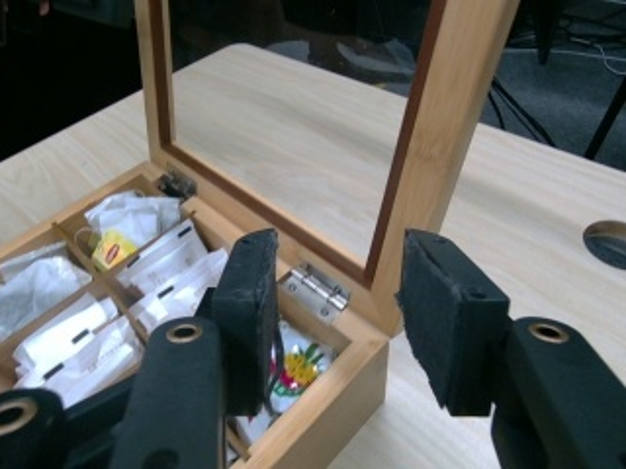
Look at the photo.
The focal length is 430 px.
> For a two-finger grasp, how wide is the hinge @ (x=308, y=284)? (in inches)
0.7 in
